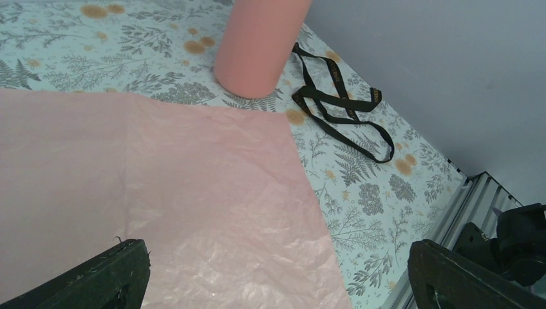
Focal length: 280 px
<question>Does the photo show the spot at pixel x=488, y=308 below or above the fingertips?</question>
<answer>The spot at pixel x=488, y=308 appears below the fingertips in the photo.</answer>
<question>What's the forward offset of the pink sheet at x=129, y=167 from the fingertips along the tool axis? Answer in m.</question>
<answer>Around 0.242 m to go.</answer>
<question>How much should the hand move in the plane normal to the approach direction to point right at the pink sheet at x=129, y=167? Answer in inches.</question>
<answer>In gripper coordinates, pointing the fingers straight at the pink sheet at x=129, y=167 calls for a shift of 7.5 in to the left and 3.7 in down.</answer>
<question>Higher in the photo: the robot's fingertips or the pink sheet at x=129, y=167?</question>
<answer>The pink sheet at x=129, y=167 is higher in the photo.</answer>
